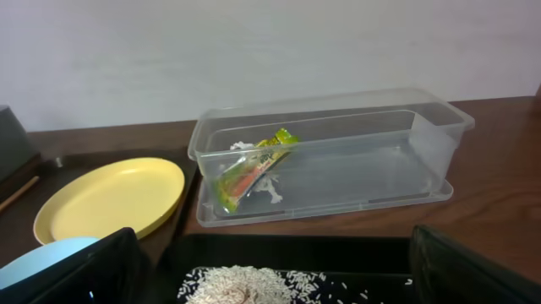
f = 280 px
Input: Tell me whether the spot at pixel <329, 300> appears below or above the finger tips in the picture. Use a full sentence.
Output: In the picture, the spot at pixel <329, 300> is below the finger tips.
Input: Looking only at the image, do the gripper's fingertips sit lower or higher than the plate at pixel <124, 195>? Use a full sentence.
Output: The gripper's fingertips are lower in the image.
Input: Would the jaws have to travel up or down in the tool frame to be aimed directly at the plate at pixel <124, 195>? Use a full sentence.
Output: In gripper coordinates, the vertical direction toward the plate at pixel <124, 195> is down.
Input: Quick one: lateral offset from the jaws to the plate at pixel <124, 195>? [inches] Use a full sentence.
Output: The left/right gap between the gripper fingers and the plate at pixel <124, 195> measures 8.3in left.
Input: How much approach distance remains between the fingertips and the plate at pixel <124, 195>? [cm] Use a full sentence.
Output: The approach-axis offset between the TCP and the plate at pixel <124, 195> is 26.1cm.
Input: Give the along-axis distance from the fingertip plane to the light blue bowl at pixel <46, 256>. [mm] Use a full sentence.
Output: The axial distance from the jaws to the light blue bowl at pixel <46, 256> is 121mm.
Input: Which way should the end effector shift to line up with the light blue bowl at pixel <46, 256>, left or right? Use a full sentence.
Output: Horizontally, the light blue bowl at pixel <46, 256> is offset from the gripper to the left.
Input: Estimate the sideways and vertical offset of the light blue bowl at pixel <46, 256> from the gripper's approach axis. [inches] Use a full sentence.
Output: The alignment correction needed for the light blue bowl at pixel <46, 256> in the gripper frame is 8.4in left and 5.1in down.
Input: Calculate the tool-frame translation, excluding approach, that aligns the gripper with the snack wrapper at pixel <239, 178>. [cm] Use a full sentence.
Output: To line the gripper up with the snack wrapper at pixel <239, 178> in its own frame, it should move 3.6cm left and 9.9cm down.
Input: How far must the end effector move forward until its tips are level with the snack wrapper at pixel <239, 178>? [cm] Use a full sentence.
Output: The forward offset of the snack wrapper at pixel <239, 178> from the gripper's fingertips along the gripper's axis is 22.0cm.
